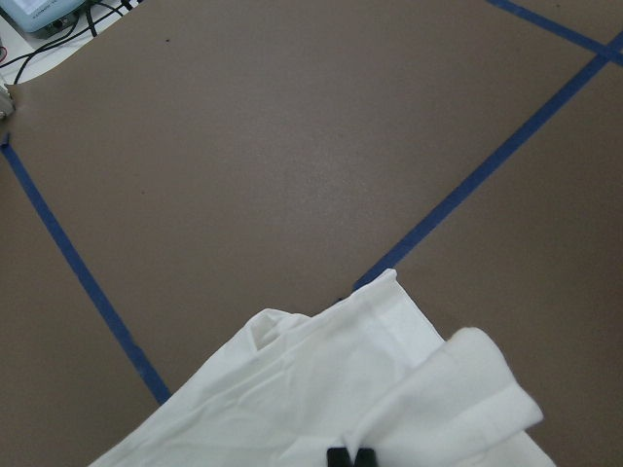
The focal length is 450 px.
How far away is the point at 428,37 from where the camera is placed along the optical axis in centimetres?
37.4

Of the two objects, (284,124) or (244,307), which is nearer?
(244,307)

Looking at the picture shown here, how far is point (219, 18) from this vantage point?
44.5 cm

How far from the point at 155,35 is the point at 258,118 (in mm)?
174

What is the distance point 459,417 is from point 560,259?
0.127m

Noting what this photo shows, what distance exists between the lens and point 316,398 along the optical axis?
0.863 feet

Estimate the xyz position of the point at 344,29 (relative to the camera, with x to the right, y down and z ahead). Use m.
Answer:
(0.028, -0.180, 0.400)

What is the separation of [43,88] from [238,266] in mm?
314

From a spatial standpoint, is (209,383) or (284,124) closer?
(209,383)

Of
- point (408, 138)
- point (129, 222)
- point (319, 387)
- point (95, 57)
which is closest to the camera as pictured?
point (319, 387)

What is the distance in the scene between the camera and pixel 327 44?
397 millimetres

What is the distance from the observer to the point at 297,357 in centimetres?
27.6

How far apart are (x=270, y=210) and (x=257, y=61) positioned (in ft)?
0.518

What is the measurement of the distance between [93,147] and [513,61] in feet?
1.176

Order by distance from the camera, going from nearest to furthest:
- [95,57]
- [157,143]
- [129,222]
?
[129,222]
[157,143]
[95,57]

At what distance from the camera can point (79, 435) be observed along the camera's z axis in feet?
0.941

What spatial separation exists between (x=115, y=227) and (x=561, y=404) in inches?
12.86

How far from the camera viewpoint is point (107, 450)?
278mm

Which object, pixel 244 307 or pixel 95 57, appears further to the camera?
pixel 95 57

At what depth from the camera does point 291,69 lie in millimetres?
392

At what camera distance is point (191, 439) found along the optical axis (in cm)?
26.9

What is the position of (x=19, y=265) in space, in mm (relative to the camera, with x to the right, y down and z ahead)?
(-236, 27, 362)

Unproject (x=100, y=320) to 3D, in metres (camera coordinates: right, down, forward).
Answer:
(-0.152, 0.063, 0.322)
